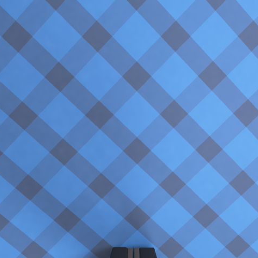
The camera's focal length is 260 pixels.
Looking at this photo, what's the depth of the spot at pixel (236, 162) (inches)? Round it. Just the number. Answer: 5
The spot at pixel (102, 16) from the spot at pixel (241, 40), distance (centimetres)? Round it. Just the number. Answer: 6
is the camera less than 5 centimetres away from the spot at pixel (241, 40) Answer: No
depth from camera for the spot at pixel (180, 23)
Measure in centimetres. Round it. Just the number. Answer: 11
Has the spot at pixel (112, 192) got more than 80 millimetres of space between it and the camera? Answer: Yes
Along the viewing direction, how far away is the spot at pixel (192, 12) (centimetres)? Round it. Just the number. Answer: 11
